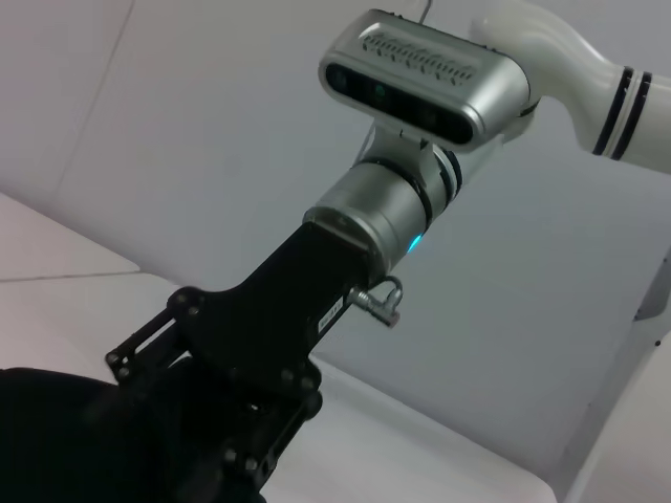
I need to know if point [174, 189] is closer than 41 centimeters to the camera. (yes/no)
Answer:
No.
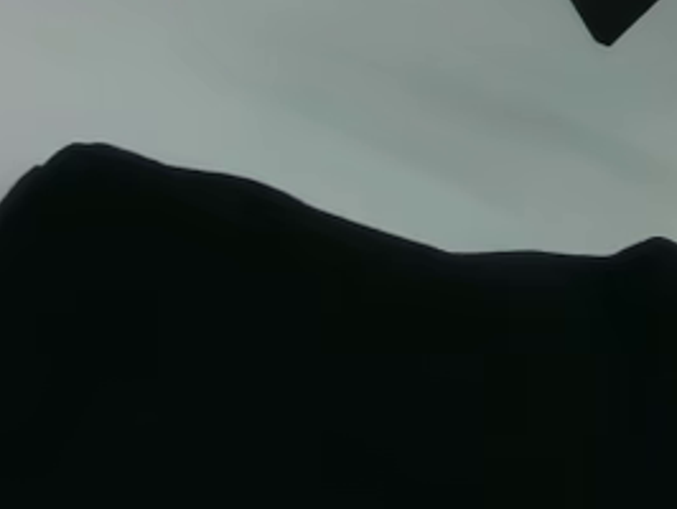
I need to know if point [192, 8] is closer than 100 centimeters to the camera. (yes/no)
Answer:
Yes.
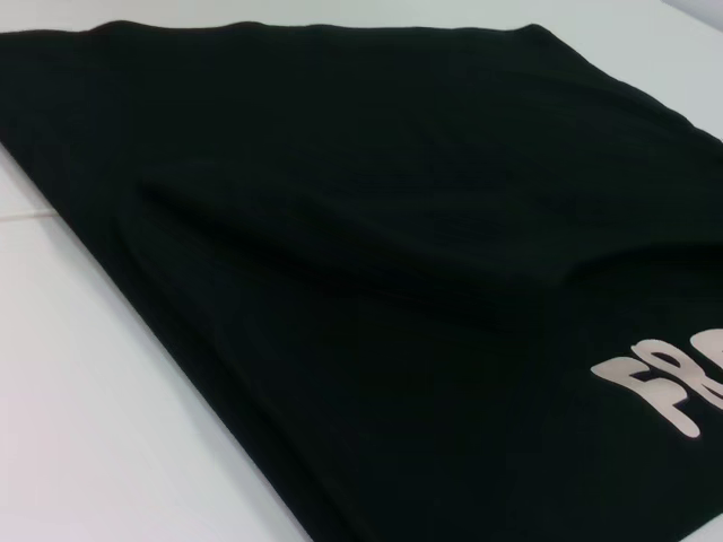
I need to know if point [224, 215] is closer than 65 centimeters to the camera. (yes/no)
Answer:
Yes.
